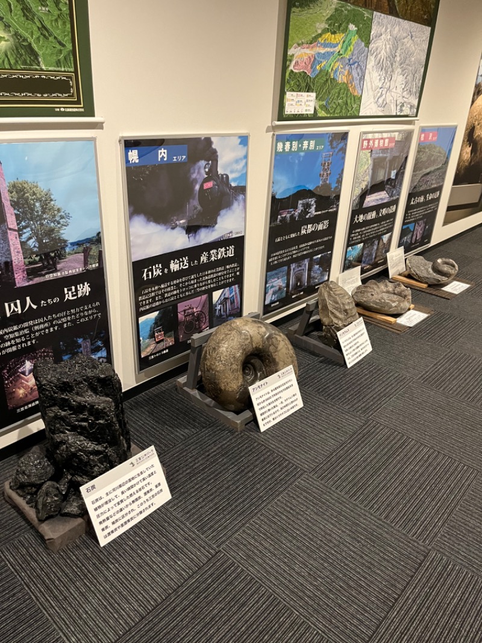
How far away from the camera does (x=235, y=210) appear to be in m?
2.68

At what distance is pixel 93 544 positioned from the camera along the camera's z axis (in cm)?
176

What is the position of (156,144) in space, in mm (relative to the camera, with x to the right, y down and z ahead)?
(-390, -815, 2162)

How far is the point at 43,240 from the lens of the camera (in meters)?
1.92

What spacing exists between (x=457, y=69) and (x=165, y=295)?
363 centimetres

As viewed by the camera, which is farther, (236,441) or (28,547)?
(236,441)

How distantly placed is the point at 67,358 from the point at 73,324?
0.54 feet

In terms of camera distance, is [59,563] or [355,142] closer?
[59,563]

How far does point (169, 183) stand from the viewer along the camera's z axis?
2289 mm

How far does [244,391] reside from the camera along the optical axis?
2.35 meters

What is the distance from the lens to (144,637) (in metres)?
1.47

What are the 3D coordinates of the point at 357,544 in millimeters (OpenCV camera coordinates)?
(451, 863, 1813)

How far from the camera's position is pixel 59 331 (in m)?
2.11

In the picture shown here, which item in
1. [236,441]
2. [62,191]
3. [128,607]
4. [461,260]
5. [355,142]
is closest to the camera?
[128,607]

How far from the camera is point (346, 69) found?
3.03 meters

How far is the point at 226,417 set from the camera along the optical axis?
2.41 meters

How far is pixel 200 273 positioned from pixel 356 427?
1181mm

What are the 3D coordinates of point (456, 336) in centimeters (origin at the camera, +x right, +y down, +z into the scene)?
(157, 11, 342)

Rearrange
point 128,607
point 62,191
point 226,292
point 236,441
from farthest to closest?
point 226,292, point 236,441, point 62,191, point 128,607

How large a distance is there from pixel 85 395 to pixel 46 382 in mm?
148

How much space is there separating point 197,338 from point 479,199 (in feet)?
16.2

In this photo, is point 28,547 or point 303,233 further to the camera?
point 303,233

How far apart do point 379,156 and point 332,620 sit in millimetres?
3237
